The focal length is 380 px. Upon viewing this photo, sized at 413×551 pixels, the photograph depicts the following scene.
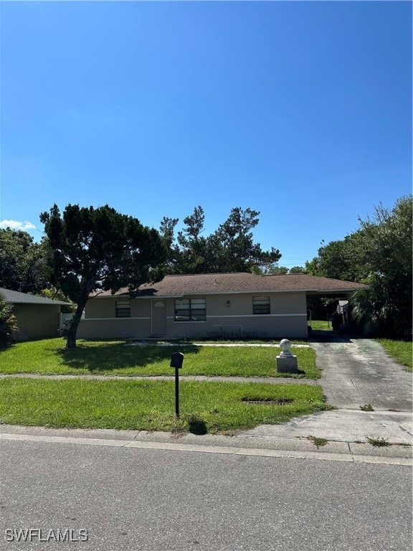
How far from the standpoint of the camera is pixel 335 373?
1034cm

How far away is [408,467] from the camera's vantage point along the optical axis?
448 cm

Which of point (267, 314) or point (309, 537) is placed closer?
point (309, 537)

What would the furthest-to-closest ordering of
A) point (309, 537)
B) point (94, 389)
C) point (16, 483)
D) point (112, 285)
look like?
point (112, 285), point (94, 389), point (16, 483), point (309, 537)

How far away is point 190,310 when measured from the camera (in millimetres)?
21266

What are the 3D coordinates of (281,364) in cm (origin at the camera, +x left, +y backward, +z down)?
(-204, -1023, 241)

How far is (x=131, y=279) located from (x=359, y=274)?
1513 cm

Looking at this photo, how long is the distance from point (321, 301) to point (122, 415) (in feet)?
119

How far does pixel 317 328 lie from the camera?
27.3 m

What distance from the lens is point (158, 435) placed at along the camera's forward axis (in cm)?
566

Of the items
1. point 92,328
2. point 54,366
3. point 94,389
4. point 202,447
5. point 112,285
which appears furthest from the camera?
point 92,328

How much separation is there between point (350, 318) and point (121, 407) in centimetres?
1936

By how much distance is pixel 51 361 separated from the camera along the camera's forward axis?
13.3 meters

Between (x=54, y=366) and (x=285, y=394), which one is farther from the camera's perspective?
(x=54, y=366)

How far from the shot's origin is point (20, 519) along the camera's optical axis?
11.1 ft

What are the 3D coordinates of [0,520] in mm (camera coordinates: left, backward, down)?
(1846, -3365, 2193)

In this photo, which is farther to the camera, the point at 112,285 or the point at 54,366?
the point at 112,285

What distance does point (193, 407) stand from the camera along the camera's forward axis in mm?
6828

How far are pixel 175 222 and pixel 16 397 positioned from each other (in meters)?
39.8

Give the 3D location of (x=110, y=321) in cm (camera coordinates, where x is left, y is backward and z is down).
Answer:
(572, -2244, 272)

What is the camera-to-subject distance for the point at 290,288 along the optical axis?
19.4 metres

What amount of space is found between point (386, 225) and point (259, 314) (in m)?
7.85

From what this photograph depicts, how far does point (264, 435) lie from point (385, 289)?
1486 centimetres
